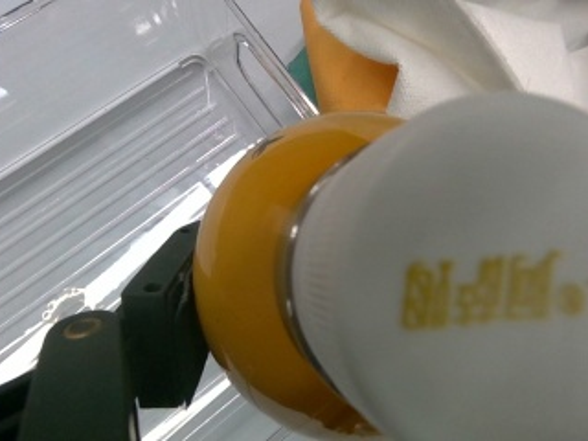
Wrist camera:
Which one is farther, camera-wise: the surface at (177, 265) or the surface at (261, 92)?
The surface at (261, 92)
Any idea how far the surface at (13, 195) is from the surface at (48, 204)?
16 mm
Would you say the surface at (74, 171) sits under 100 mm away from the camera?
No
